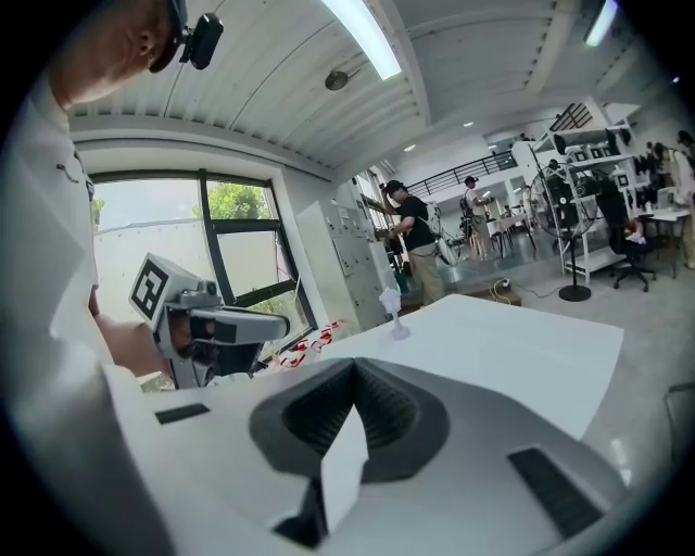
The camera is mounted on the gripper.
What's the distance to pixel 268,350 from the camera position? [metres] 1.39
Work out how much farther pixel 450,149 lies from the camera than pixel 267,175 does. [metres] 2.73
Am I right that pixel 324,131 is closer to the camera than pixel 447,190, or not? Yes.
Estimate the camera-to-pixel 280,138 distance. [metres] 1.64
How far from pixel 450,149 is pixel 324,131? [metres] 5.53
